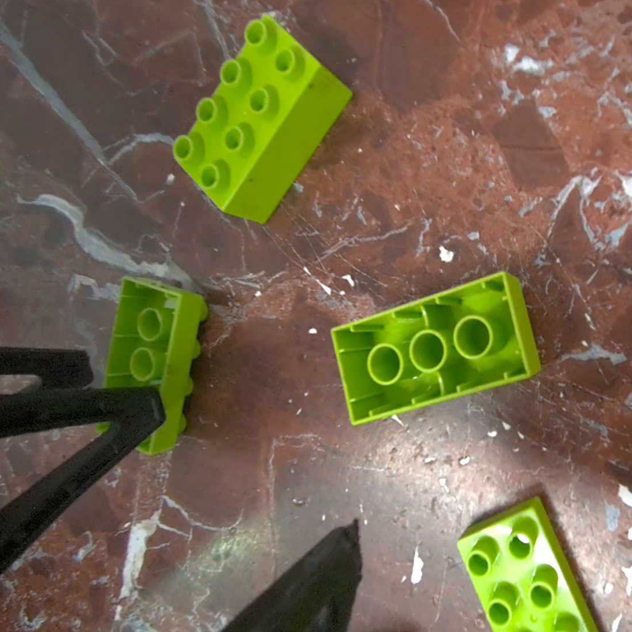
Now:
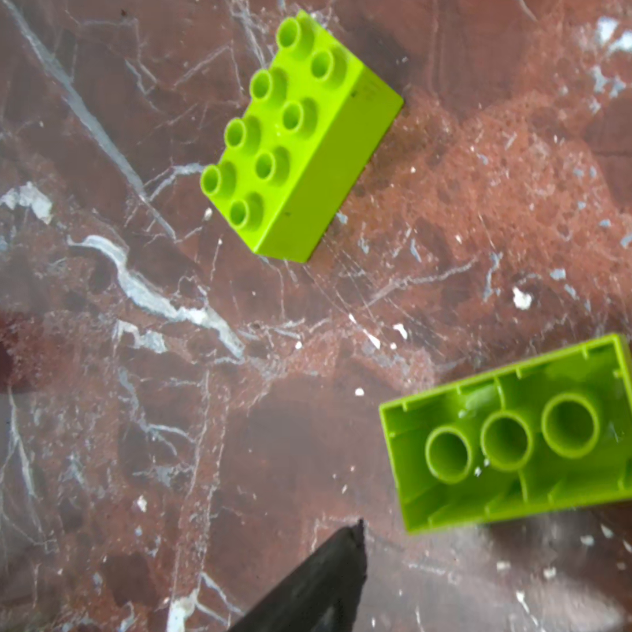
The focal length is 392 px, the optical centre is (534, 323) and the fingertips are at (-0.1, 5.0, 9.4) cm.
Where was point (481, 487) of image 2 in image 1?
[409, 387]
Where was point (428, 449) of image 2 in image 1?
[369, 361]
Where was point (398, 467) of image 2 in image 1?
[346, 375]
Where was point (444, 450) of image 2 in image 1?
[382, 361]
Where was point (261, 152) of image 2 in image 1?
[231, 127]
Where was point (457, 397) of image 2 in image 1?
[392, 320]
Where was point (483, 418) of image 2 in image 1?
[412, 335]
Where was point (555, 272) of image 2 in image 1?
[471, 234]
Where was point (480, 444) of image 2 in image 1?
[409, 355]
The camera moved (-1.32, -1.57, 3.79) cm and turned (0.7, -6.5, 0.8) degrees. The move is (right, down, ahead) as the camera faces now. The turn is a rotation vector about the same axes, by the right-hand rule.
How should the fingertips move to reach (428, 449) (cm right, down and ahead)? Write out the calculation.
In image 1: (369, 361)
Lens distortion: small
With the camera's turn undone = (369, 361) rotated by (-0.7, 6.5, -0.8) degrees = (420, 366)
Parallax in y = 366 − 449 = -83 px
Pixels from centre = 366 − 323 = 43 px
Depth = (focal length × move down − pixels from centre × move ahead) / parallax = (392 × (-1.57) − 43 × 3.79) / (-83) = (-615.44 − 162.97) / (-83) = -778.41 / (-83) = 9.4 cm
Right of the camera ≈ -2.5 cm
Down from the camera ≈ 2.8 cm
From the fingertips = (right, down, depth) − fingertips = (-2.5, 2.8, 9.4) − (-0.1, 5.0, 9.4) = (-2.4, -2.2, 0.0) cm
Between the fingers? no
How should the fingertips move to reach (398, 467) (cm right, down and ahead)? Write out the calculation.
In image 1: (346, 375)
Lens distortion: small
With the camera's turn undone = (346, 375) rotated by (-0.7, 6.5, -0.8) degrees = (399, 380)
Parallax in y = 380 − 467 = -87 px
Pixels from centre = 380 − 323 = 57 px
Depth = (focal length × move down − pixels from centre × move ahead) / parallax = (392 × (-1.57) − 57 × 3.79) / (-87) = (-615.44 − 216.03) / (-87) = -831.47 / (-87) = 9.6 cm
Right of the camera ≈ -3.3 cm
Down from the camera ≈ 3.3 cm
From the fingertips = (right, down, depth) − fingertips = (-3.3, 3.3, 9.6) − (-0.1, 5.0, 9.4) = (-3.2, -1.7, 0.2) cm
Between the fingers? maybe
